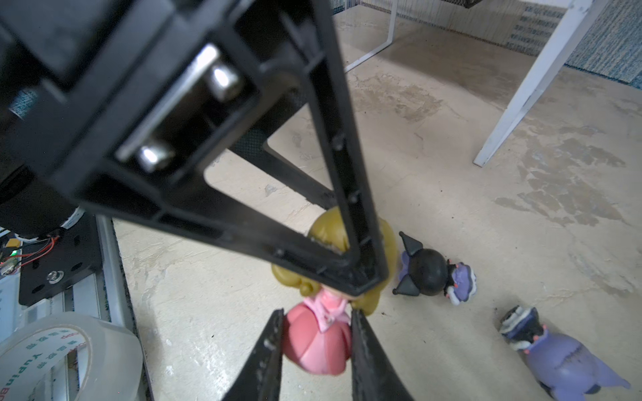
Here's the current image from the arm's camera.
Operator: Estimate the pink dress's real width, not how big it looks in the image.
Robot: Around 2.4 cm across.
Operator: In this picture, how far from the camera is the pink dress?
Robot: Maybe 7.8 cm.
